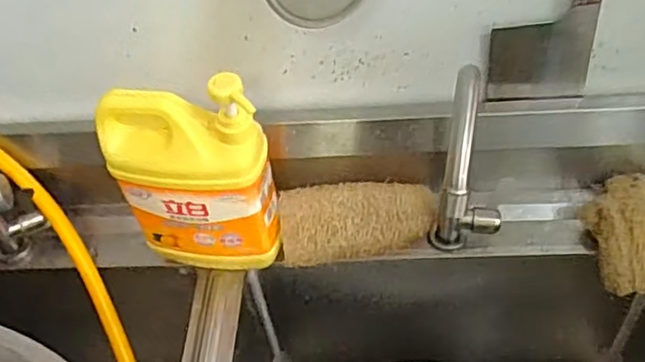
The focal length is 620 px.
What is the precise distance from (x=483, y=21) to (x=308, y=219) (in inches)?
10.23

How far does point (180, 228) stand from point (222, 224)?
0.047 meters

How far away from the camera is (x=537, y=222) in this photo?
698mm

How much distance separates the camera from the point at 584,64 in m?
0.626

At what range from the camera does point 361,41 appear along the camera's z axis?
62.4 cm

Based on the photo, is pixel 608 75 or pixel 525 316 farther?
pixel 525 316

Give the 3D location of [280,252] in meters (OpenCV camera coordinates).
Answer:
(-0.044, 0.076, 0.653)

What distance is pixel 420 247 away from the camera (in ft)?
2.215

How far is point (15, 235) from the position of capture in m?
0.689

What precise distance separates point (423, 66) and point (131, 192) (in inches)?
12.44

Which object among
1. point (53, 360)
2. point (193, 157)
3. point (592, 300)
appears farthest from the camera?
point (592, 300)

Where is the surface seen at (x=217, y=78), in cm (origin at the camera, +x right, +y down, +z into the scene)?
(-8.5, -8.3, 50.5)

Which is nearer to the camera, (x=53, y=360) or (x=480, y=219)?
(x=53, y=360)

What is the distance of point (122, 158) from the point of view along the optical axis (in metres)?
0.559

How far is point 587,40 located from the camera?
1.991 feet

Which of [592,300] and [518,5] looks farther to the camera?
[592,300]

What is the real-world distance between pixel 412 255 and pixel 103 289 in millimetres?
343

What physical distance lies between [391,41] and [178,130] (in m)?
0.232

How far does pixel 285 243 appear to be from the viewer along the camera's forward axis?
64.7 centimetres

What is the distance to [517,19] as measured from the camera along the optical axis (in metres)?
0.595

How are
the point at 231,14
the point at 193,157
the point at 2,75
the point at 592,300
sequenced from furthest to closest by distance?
the point at 592,300 → the point at 2,75 → the point at 231,14 → the point at 193,157

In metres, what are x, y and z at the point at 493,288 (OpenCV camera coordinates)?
(0.242, 0.151, 0.877)
